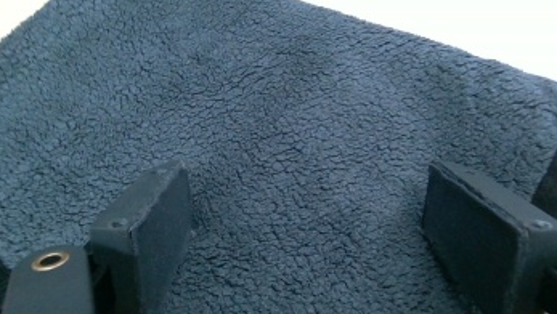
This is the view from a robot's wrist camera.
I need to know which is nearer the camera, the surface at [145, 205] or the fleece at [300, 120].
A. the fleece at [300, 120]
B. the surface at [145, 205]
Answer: B.
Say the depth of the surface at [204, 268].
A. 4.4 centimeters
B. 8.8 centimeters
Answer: B.
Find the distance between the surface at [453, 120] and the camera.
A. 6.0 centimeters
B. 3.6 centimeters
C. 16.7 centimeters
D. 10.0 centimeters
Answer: D.
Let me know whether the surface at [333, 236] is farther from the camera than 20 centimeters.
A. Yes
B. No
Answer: B.
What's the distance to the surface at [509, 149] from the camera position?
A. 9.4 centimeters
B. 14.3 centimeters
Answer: A.
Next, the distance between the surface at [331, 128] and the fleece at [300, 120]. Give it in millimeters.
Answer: 9 millimeters
